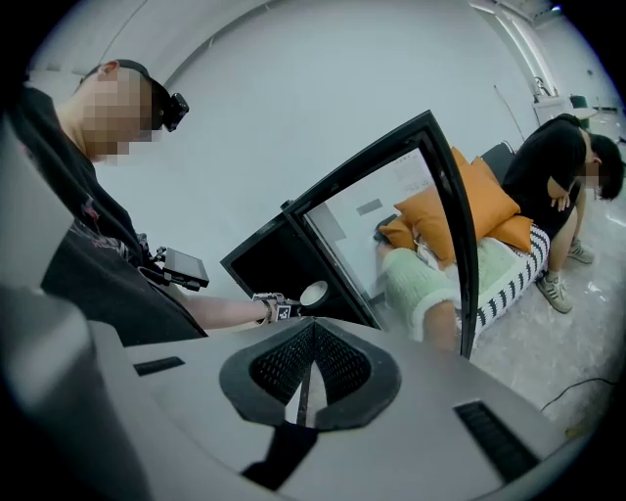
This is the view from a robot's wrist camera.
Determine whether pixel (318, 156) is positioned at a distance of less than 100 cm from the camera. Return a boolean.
true
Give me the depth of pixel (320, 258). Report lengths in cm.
The camera sees pixel (320, 258) at a depth of 42.1 cm.
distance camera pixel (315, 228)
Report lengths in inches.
The distance from the camera to pixel (315, 228) is 15.8 in.
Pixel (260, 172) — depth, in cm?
Relative to the camera, pixel (260, 172) sits at a depth of 74.7 cm.
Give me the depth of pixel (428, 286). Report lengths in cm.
The distance between the lens and pixel (428, 286) is 42.2 cm.
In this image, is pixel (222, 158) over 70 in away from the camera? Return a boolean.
false
